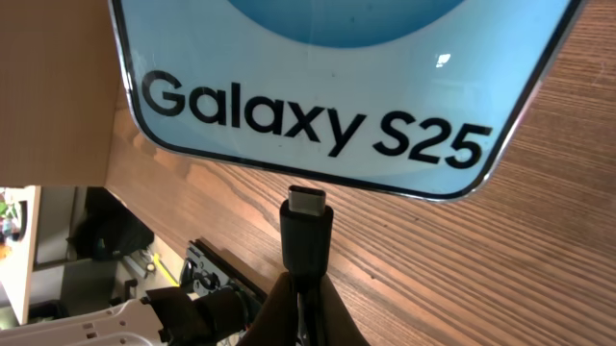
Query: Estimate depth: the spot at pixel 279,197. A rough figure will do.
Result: 0.43 m
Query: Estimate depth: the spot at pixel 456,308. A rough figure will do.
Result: 0.30 m
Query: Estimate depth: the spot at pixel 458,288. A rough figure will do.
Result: 0.30 m
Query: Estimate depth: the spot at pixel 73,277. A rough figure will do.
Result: 2.23 m
